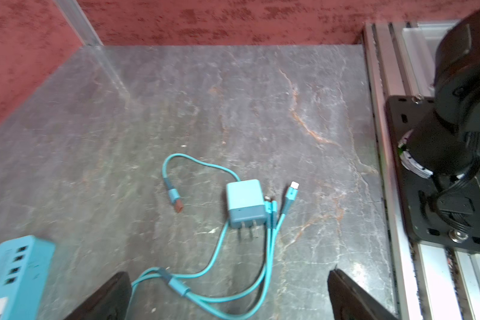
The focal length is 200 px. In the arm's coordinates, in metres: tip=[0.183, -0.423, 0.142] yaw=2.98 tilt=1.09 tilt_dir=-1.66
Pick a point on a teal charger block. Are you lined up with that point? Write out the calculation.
Teal charger block: pixel (245, 199)
Where the gripper would land if lowered vertically: (248, 300)
Gap right in the image ≈ 0.004 m
Gap up in the image ≈ 0.090 m
Image right, in the arm's axes = (cos(yaw), sin(yaw)) = (cos(2.98), sin(2.98)) = (-0.987, 0.161)
Image up, in the arm's axes = (-sin(yaw), cos(yaw)) = (-0.161, -0.987)
Move = gap right · image right + gap up · image up = 0.004 · (-0.987, 0.161) + 0.090 · (-0.161, -0.987) = (-0.018, -0.088) m
Goal = tip + move = (0.183, -0.423) + (-0.018, -0.088) = (0.165, -0.511) m
Distance to move = √((-0.018)² + (-0.088)²) = 0.090 m
Lined up (within 0.02 m)? 0.090 ≥ 0.02, so no
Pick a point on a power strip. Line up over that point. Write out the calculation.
Power strip: pixel (2, 312)
Where the gripper would land if lowered vertically: (248, 300)
Gap right in the image ≈ -0.249 m
Gap up in the image ≈ -0.009 m
Image right, in the arm's axes = (cos(yaw), sin(yaw)) = (cos(2.98), sin(2.98)) = (-0.987, 0.161)
Image up, in the arm's axes = (-sin(yaw), cos(yaw)) = (-0.161, -0.987)
Move = gap right · image right + gap up · image up = -0.249 · (-0.987, 0.161) + (-0.009) · (-0.161, -0.987) = (0.247, -0.031) m
Goal = tip + move = (0.183, -0.423) + (0.247, -0.031) = (0.430, -0.454) m
Distance to move = √(0.247² + (-0.031)²) = 0.249 m
Lined up already (within 0.02 m)? 0.249 ≥ 0.02, so no
